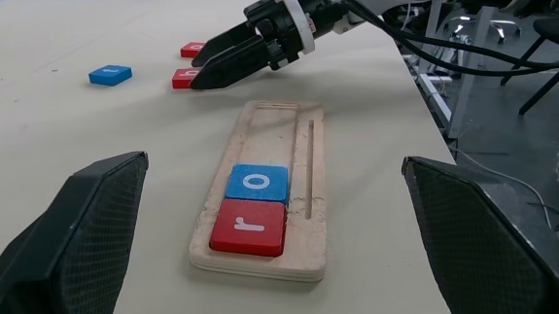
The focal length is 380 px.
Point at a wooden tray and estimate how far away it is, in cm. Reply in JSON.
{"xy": [277, 133], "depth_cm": 25.9}
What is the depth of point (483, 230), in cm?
6.9
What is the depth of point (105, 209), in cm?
7.4
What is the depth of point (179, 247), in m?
0.18
